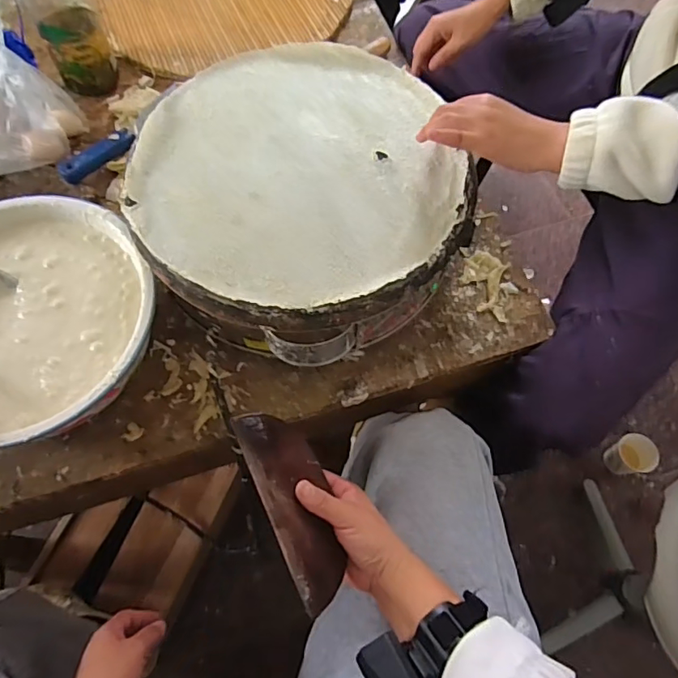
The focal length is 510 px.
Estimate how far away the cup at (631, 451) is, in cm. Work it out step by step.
Edge pixels: (602, 455), (660, 455)
Real span ≈ 11.2 cm
Span in pixels = 660 - 602 = 58 px
Distance = focal length * real span / span in pixels = 510 * 11.2 / 58 = 98.5 cm
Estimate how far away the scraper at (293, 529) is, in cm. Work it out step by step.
Edge pixels: (238, 415), (318, 616)
Real span ≈ 19.5 cm
Span in pixels = sqrt((318 - 238)^2 + (616 - 415)^2) = 216 px
Distance = focal length * real span / span in pixels = 510 * 19.5 / 216 = 46.0 cm
